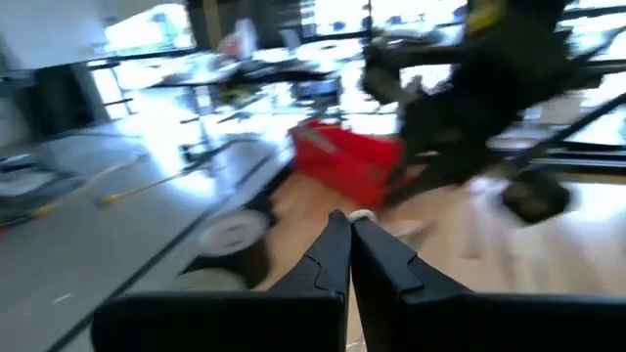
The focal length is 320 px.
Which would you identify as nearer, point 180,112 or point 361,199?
point 361,199

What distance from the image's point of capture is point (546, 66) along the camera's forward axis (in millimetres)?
180

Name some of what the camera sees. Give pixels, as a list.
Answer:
- cord (364,215)

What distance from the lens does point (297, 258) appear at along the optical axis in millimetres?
501

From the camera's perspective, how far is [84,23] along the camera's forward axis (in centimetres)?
350.5

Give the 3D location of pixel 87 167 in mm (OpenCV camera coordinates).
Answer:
(-2327, -117, 3195)

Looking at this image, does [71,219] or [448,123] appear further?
[71,219]

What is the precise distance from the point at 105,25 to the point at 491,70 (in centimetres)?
475.3

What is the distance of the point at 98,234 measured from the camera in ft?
6.948

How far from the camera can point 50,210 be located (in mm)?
2498

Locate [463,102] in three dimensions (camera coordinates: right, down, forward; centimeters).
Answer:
(10.4, -5.4, 22.2)

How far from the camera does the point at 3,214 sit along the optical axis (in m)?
2.390

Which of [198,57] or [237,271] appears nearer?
[237,271]

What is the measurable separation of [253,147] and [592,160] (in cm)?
289.4

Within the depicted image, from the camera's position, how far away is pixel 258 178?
2.588m

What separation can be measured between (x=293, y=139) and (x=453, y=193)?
35.4 cm

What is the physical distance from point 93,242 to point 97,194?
819mm

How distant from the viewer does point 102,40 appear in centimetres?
367.2
